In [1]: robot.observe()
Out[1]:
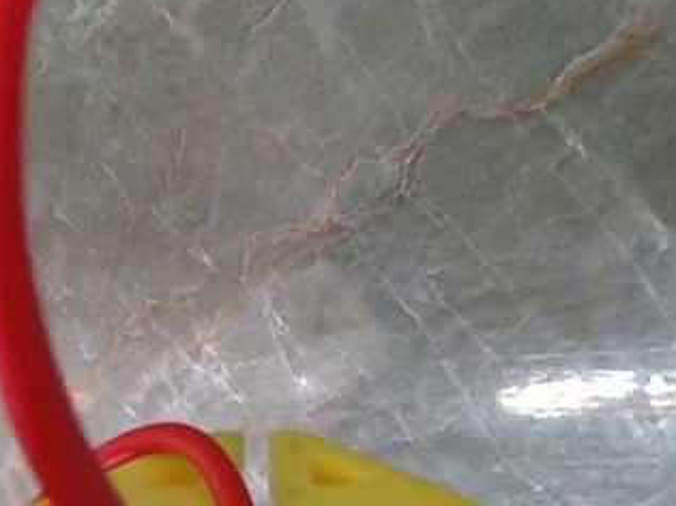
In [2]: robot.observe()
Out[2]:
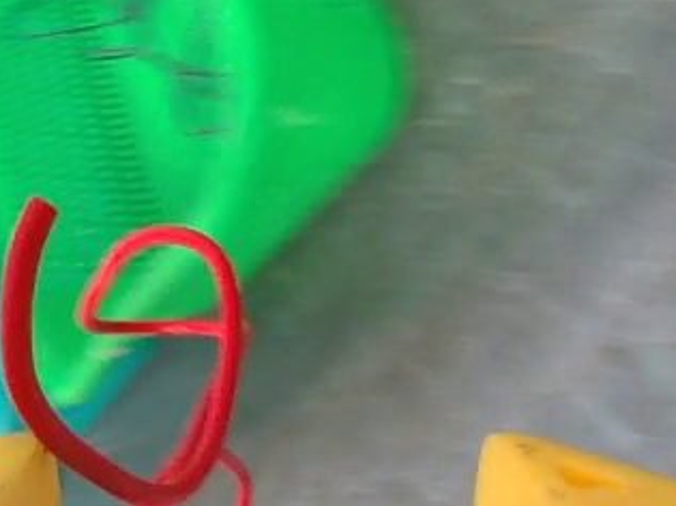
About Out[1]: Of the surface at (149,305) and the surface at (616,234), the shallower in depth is the surface at (616,234).
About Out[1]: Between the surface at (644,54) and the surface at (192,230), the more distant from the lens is the surface at (192,230).
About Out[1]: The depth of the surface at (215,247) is 16.9 centimetres.
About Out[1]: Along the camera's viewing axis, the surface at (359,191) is 14.1 centimetres out.
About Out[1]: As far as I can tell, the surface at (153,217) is 17.7 centimetres from the camera.
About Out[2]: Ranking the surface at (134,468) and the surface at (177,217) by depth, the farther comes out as the surface at (134,468).
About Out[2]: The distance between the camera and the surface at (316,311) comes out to 37.7 centimetres.
